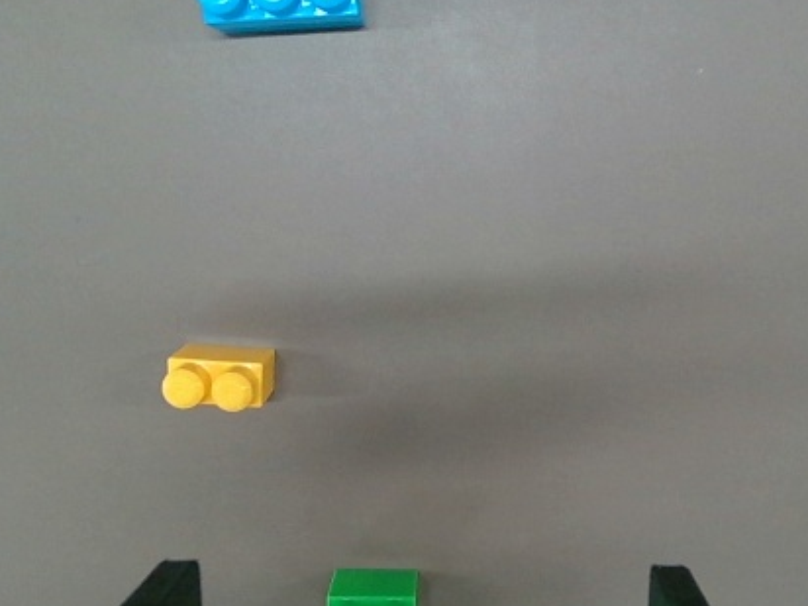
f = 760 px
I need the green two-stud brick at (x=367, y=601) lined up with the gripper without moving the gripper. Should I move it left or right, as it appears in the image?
right

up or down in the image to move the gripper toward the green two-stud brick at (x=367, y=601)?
down

